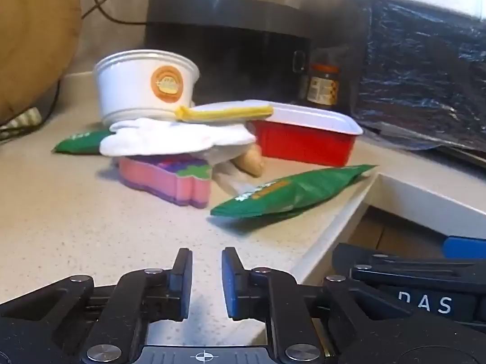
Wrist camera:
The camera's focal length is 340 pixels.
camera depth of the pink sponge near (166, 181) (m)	0.314
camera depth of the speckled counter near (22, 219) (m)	0.267
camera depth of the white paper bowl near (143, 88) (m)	0.382
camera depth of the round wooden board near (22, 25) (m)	0.437
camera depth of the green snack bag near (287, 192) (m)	0.299
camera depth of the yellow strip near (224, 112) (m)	0.343
